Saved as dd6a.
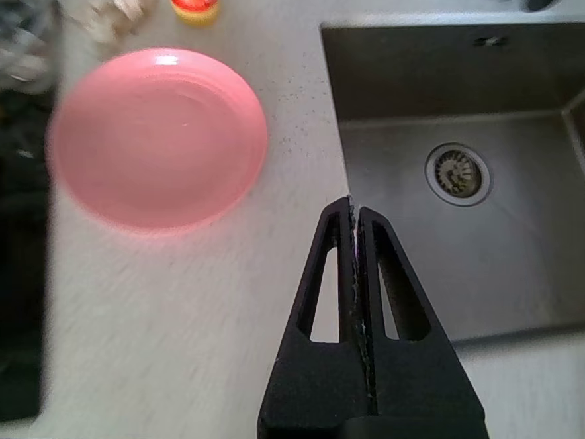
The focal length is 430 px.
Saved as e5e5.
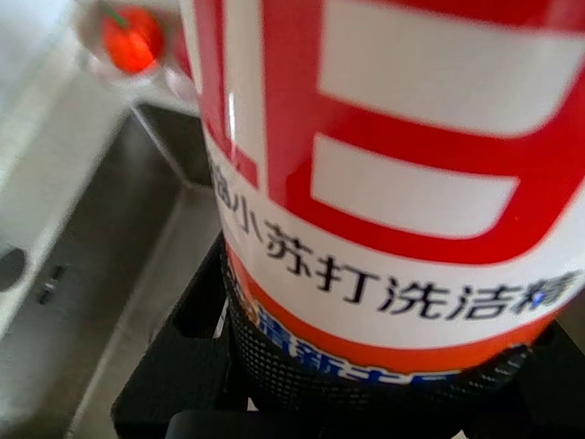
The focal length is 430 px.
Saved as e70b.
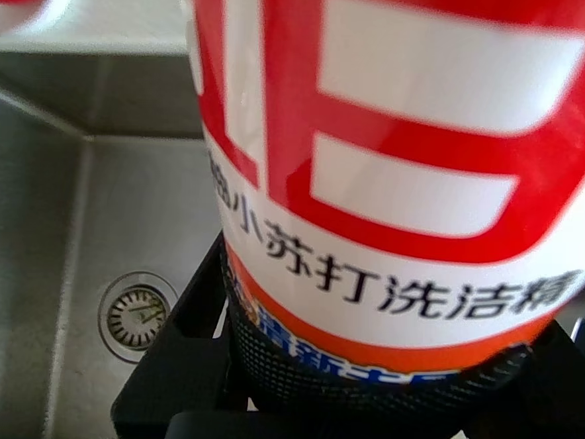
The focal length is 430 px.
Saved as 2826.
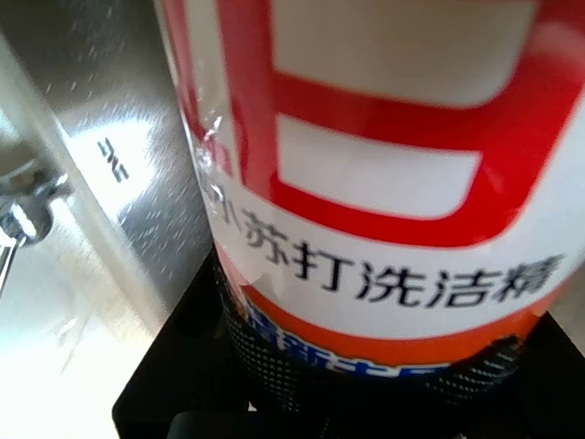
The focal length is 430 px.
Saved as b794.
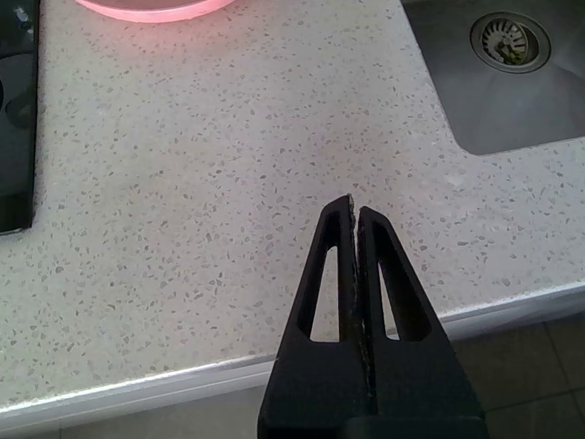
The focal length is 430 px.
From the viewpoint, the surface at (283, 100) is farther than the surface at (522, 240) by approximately 4.6 centimeters.
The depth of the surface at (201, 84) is 31.8 centimeters.
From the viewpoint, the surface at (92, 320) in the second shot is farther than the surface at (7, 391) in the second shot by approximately 11.4 centimeters.
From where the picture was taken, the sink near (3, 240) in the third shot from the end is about 49.4 centimeters away.
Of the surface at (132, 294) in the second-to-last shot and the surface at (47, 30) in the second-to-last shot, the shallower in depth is the surface at (47, 30) in the second-to-last shot.
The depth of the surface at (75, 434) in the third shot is 55.7 centimeters.
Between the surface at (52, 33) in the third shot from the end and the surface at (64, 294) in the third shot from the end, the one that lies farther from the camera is the surface at (64, 294) in the third shot from the end.
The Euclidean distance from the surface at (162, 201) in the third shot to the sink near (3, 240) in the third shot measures 18.5 centimeters.
